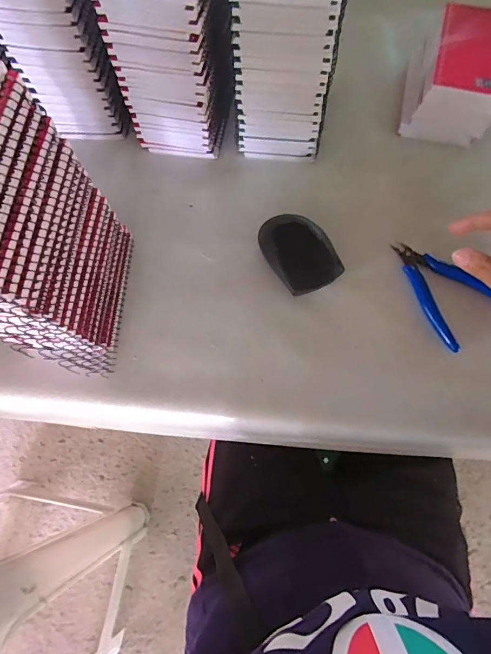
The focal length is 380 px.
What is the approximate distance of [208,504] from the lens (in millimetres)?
505

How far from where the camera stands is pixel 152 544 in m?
1.038

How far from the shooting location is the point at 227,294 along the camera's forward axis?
40.6 centimetres

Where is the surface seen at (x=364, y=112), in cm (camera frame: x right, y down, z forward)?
(14.4, -26.0, 46.6)

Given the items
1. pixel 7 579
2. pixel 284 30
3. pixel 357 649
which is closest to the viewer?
pixel 357 649

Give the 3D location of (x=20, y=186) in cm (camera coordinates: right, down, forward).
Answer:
(-14.3, -9.0, 24.5)

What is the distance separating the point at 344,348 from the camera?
38.8 cm

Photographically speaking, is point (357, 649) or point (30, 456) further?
point (30, 456)

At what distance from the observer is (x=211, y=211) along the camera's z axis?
43.6cm

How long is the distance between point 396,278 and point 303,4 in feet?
0.828

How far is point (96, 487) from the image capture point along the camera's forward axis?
108.8 cm

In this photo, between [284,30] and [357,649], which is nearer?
[357,649]

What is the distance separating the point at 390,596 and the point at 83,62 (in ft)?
1.843

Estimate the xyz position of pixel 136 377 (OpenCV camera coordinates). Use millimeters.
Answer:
(-108, 50, 381)

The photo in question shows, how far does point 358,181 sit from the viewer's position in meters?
0.451

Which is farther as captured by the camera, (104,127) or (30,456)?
(30,456)

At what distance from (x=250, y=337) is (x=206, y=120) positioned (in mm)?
237

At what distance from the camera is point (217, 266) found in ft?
1.360

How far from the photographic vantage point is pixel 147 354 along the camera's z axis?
38.9 cm

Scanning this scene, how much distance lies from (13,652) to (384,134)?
1339 millimetres

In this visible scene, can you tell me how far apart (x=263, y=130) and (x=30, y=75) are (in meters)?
0.251

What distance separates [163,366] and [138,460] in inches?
32.66

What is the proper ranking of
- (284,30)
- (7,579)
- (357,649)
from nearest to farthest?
(357,649), (284,30), (7,579)
